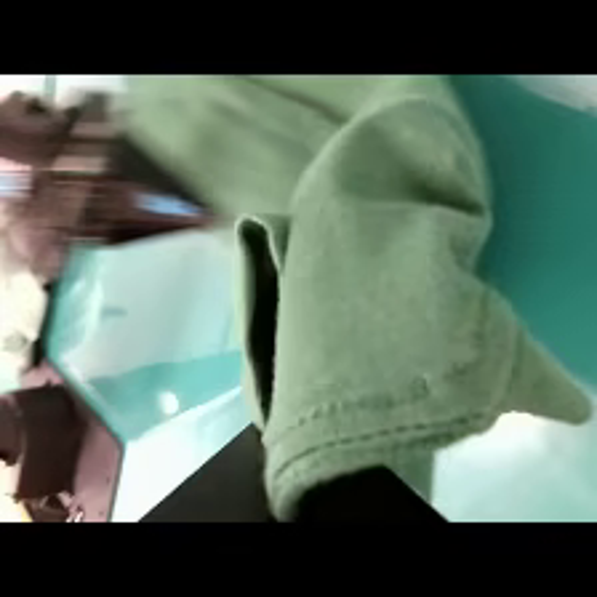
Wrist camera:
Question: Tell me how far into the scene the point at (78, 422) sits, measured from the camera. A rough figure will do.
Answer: 0.77 m

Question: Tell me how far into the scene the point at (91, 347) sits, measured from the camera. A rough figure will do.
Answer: 0.71 m

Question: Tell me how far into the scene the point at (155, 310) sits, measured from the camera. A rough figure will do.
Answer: 0.61 m

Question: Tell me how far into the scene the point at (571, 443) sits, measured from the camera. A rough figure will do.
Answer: 0.35 m

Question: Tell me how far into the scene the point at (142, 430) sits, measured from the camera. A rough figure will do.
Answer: 0.66 m

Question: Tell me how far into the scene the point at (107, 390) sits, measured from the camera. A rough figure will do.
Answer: 0.70 m

